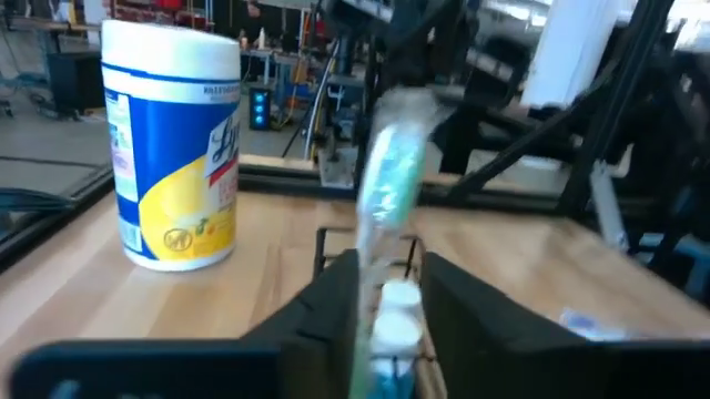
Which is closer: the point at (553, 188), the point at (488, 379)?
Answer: Looks like the point at (488, 379).
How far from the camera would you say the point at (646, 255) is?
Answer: About 27.5 in from the camera.
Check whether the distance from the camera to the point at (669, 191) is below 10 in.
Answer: no
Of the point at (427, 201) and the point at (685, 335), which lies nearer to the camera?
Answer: That's the point at (685, 335).
